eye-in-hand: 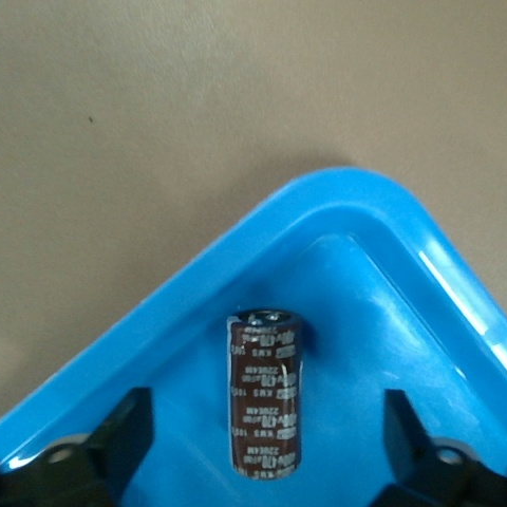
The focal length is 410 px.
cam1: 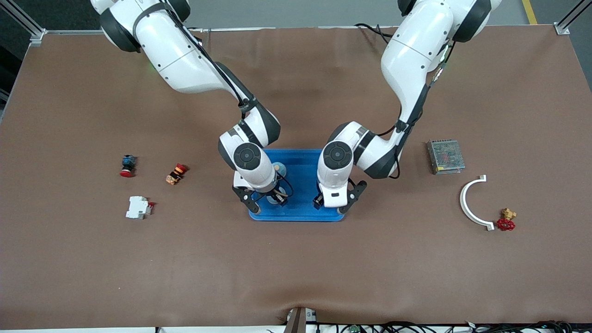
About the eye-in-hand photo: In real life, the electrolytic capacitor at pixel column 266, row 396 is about 6.6cm long.
